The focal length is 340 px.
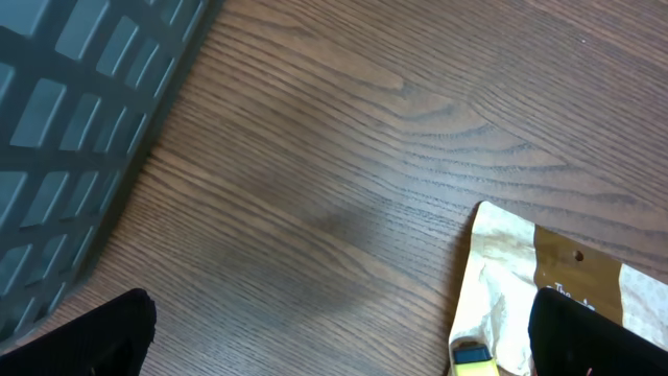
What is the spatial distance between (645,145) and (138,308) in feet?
1.049

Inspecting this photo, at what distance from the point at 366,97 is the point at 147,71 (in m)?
0.137

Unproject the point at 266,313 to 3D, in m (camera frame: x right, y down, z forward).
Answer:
(-0.049, 0.088, 0.240)

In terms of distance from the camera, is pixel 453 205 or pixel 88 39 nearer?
pixel 88 39

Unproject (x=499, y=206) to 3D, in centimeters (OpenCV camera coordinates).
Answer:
(11.7, 1.2, 24.1)

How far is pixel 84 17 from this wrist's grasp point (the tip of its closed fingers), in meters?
0.134

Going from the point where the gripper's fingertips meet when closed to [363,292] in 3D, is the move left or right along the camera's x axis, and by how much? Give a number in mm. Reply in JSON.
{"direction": "right", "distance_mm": 21}

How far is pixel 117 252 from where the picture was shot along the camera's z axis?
0.238 metres

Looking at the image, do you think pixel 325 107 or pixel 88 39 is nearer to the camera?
pixel 88 39

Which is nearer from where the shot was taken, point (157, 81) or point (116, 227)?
point (157, 81)

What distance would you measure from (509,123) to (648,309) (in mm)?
160

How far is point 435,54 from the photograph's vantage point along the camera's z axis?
0.240 m

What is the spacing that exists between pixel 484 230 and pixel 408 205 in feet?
0.186

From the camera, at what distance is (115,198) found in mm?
219

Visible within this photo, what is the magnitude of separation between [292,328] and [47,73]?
198 mm

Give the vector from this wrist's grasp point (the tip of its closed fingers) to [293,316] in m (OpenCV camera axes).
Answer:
(-0.029, 0.057, 0.145)

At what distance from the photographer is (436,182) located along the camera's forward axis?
0.788ft

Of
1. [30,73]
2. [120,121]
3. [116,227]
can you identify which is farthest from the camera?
[116,227]

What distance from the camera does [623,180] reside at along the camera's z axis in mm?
241

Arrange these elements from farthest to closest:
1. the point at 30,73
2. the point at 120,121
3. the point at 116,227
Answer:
the point at 116,227, the point at 120,121, the point at 30,73

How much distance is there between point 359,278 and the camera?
0.240m

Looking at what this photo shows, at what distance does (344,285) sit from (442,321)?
7.4cm

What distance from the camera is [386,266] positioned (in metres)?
0.240

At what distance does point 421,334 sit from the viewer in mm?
240

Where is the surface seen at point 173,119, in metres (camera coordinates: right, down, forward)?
(-0.114, -0.049, 0.238)

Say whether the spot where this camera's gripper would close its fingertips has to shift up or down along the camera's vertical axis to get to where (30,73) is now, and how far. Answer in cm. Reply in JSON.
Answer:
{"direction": "up", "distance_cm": 7.2}

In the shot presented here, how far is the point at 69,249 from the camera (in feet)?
0.622
